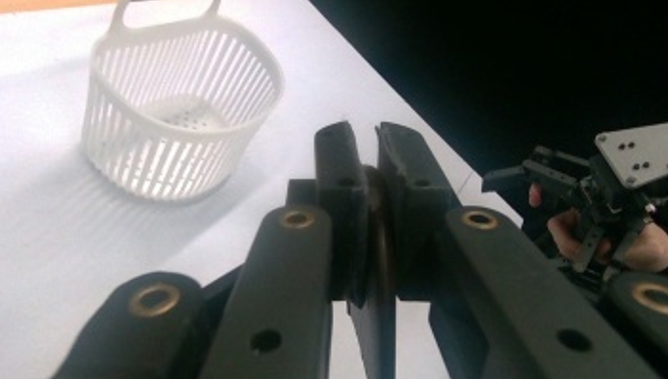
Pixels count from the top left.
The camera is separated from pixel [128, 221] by 292 millimeters.
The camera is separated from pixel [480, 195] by 585 millimeters.
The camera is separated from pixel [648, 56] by 959 millimeters.
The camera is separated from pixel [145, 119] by 238 millimeters.
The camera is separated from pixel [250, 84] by 350 millimeters.
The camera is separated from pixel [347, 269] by 92 millimeters.
